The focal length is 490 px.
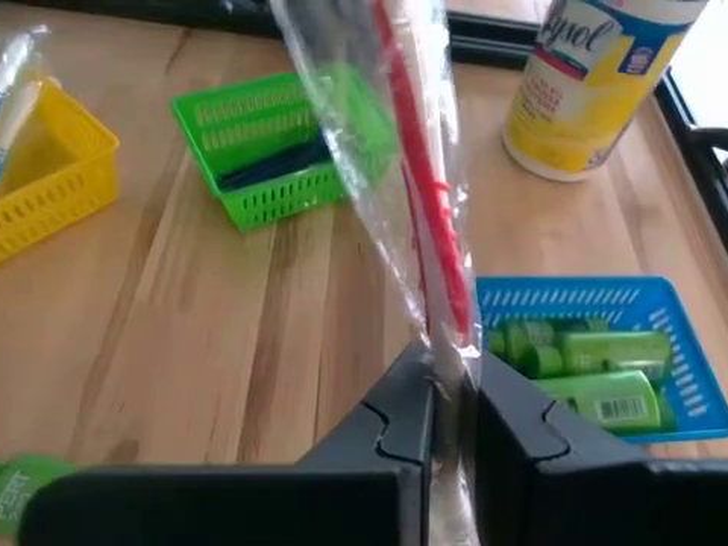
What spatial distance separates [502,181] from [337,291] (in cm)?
19.5

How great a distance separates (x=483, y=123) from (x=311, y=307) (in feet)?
0.887

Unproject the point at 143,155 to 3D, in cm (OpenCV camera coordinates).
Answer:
(-18.3, -9.8, 42.2)

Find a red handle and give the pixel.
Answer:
(439, 217)

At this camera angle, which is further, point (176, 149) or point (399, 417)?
point (176, 149)

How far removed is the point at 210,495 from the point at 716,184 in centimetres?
56.1

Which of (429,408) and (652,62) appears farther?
(652,62)

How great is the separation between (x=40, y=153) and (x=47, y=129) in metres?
0.020

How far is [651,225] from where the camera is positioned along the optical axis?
17.01 inches

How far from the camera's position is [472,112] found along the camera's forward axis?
49.6 cm

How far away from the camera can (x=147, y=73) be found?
0.480 meters

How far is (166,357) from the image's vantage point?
32.7 centimetres

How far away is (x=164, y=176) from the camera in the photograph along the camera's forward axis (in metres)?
0.412

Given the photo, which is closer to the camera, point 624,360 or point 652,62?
point 624,360

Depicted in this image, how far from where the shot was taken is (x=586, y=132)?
0.399m

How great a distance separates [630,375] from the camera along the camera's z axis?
0.286 m

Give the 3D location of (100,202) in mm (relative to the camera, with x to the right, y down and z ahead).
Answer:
(-196, -53, 382)

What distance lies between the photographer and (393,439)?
0.063m
